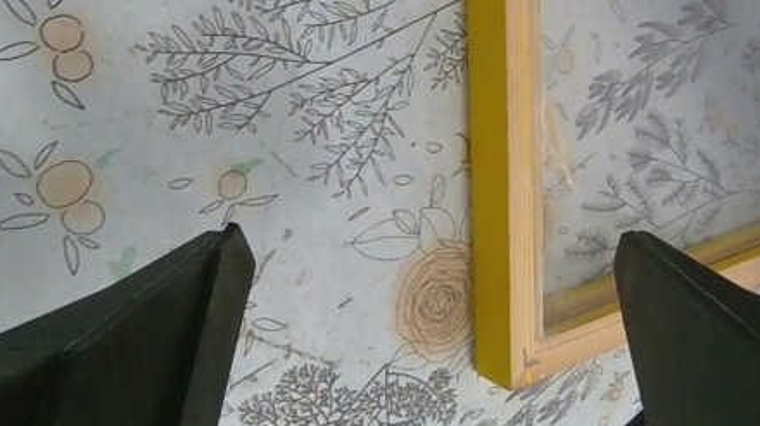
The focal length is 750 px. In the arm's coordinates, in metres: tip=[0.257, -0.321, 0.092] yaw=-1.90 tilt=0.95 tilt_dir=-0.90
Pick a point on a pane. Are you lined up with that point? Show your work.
Pane: at (750, 4)
Where the gripper would land, going straight down: (263, 183)
Error right in the picture ≈ 0.238 m
Error up in the picture ≈ 0.061 m
Picture right, in the arm's axes = (cos(yaw), sin(yaw)) = (cos(-1.90), sin(-1.90)) = (-0.323, -0.946)
Picture up, in the arm's axes = (-sin(yaw), cos(yaw)) = (0.946, -0.323)
Move = error right · picture right + error up · picture up = 0.238 · (-0.323, -0.946) + 0.061 · (0.946, -0.323) = (-0.019, -0.245) m
New position = tip + move = (0.257, -0.321) + (-0.019, -0.245) = (0.238, -0.566) m
Distance to move = √((-0.019)² + (-0.245)²) = 0.246 m
Lined up (within 0.02 m)? 0.246 ≥ 0.02, so no
